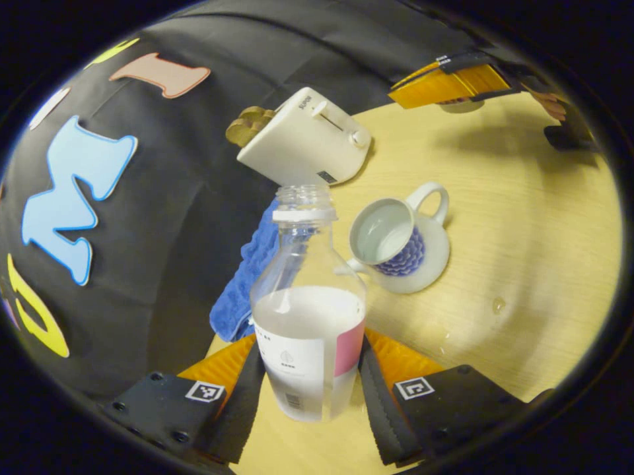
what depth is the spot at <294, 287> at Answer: Approximately 88mm.
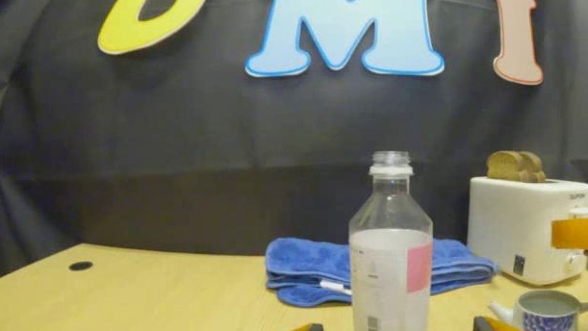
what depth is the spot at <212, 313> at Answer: Approximately 347mm.
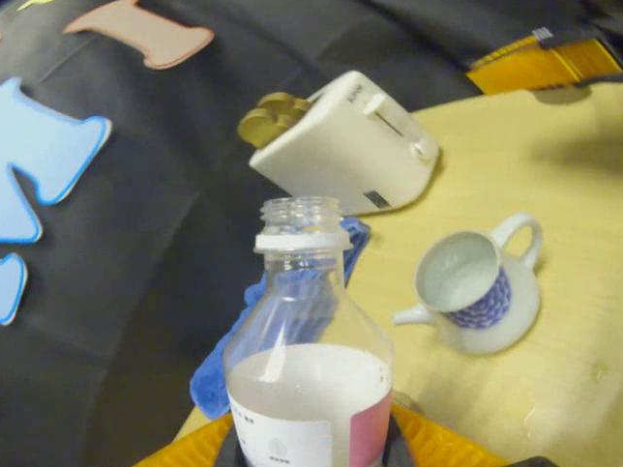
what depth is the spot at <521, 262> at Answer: Approximately 178mm.
